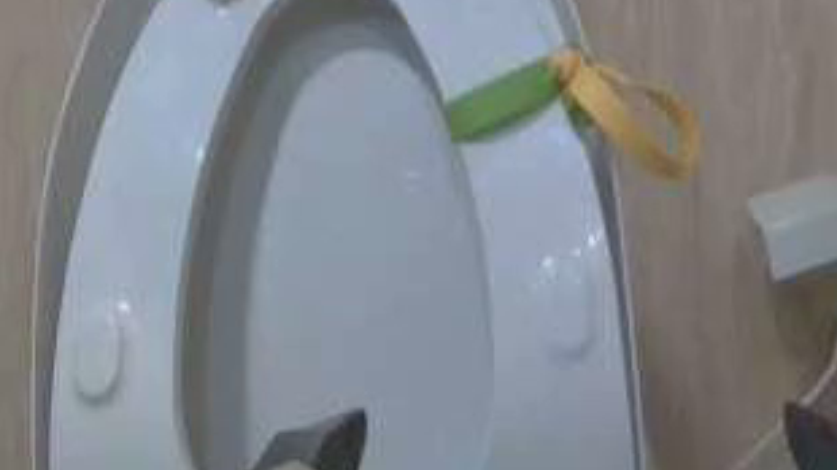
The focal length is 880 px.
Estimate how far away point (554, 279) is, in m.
0.548
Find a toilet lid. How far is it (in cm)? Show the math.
Location: (276, 249)
Edge pixels: (37, 278), (617, 214)
Apparent span = √((617 - 37)² + (278 - 214)²) = 584 px
True span ≈ 37.3 cm
Distance = focal length × true span / apparent span = 880 × 37.3 / 584 = 56.2 cm
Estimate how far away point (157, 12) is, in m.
0.595
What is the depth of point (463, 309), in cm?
61.8
